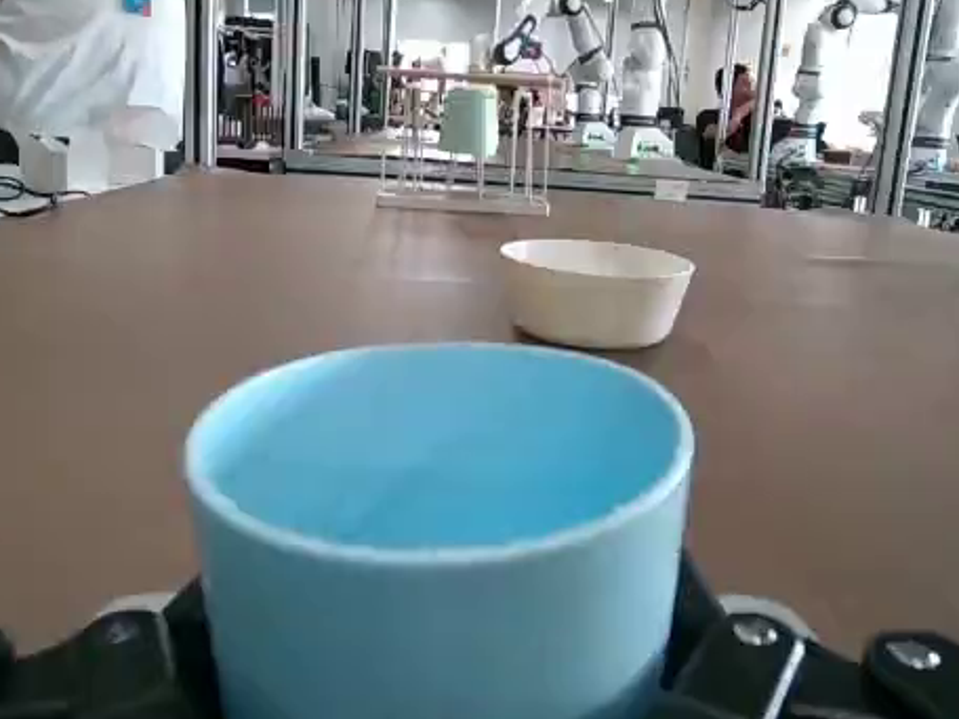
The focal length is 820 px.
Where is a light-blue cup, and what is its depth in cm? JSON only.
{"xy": [442, 526], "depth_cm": 15.0}
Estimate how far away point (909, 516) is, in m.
0.289
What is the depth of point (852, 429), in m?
0.371
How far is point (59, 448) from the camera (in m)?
0.293
